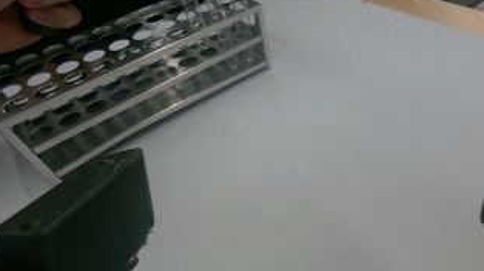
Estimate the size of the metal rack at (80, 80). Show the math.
Actual span: about 24.1 cm
Edge pixels: (2, 133), (264, 30)
Apparent span = sqrt((264 - 2)^2 + (133 - 30)^2) = 282 px
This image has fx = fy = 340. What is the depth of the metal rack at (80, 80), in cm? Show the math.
Depth = focal length * actual span / apparent span = 340 * 24.1 / 282 = 29.1 cm
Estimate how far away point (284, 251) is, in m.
0.23
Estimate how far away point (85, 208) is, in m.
0.06
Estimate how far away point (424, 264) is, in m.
0.21
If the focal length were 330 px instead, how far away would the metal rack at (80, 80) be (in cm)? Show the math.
Depth = focal length * actual span / apparent span = 330 * 24.1 / 282 = 28.2 cm
